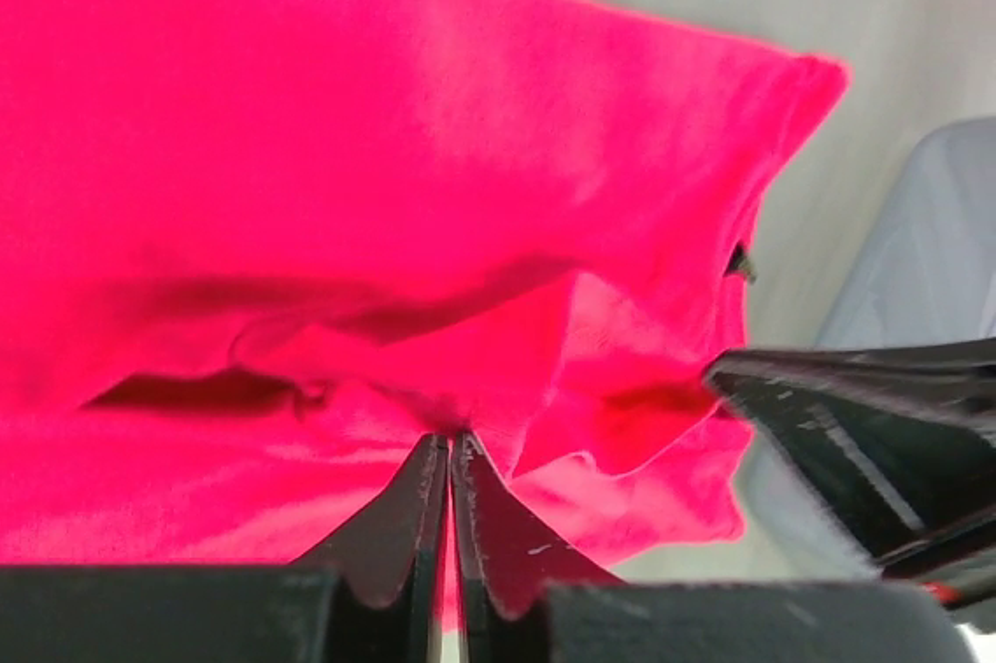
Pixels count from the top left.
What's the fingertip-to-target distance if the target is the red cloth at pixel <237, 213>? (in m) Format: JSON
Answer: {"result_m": 0.073}
